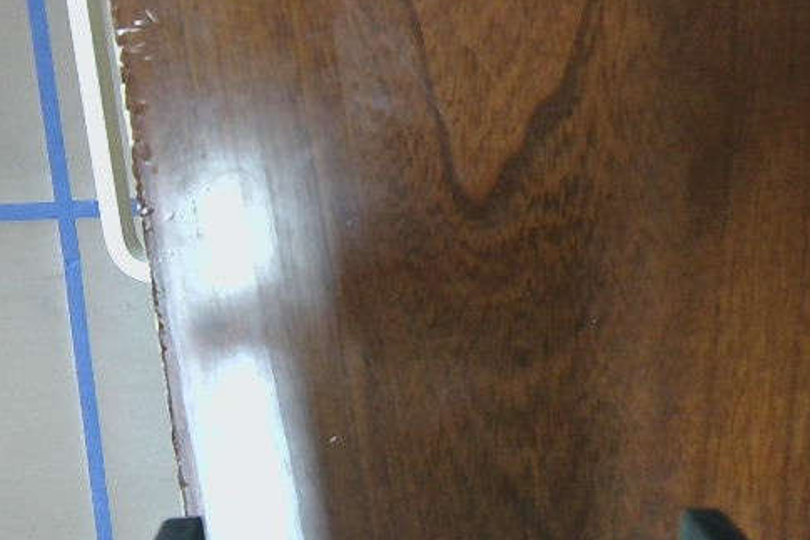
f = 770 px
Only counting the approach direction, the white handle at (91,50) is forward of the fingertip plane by 13cm.
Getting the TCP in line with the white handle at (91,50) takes 12cm to the left and 12cm up.
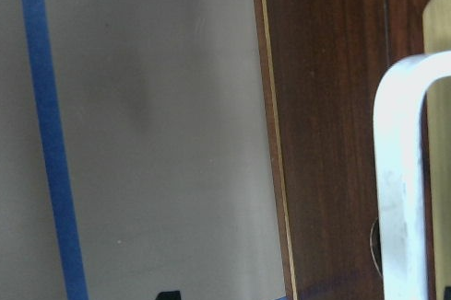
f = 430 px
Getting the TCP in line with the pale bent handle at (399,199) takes 2cm to the right and 4cm up.
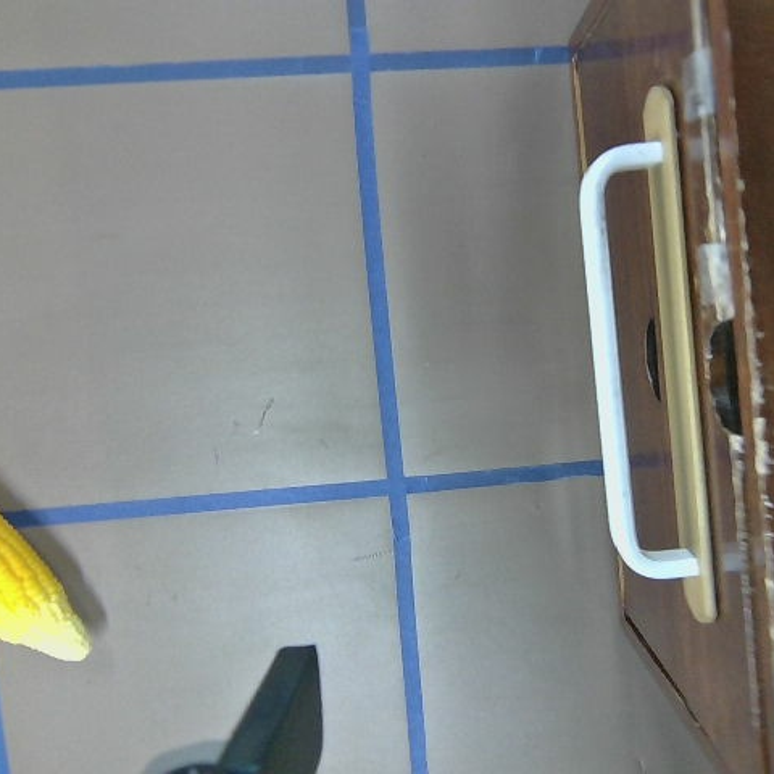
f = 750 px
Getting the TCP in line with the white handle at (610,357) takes 3cm to the right and 6cm up.
